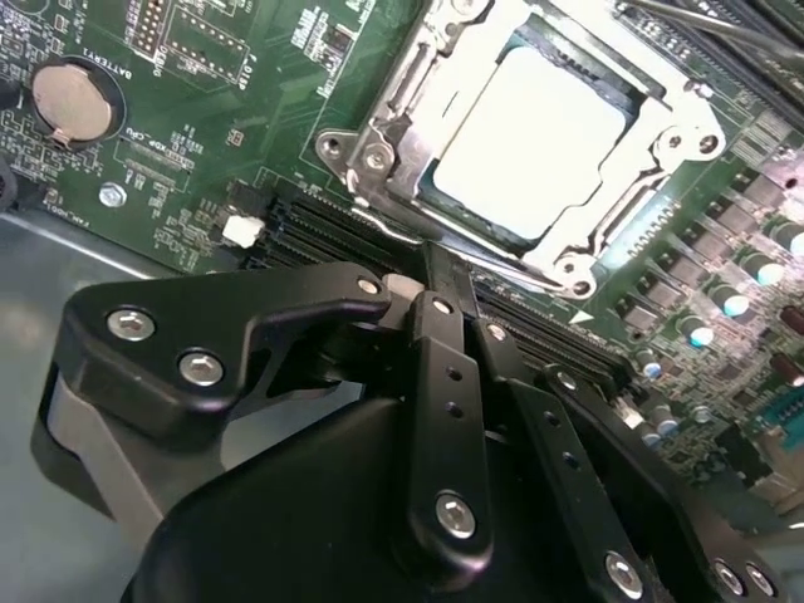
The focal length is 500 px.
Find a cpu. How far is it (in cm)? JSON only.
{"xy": [533, 138], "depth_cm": 13.7}
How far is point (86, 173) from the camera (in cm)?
15.0
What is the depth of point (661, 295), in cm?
16.5
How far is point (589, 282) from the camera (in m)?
0.169
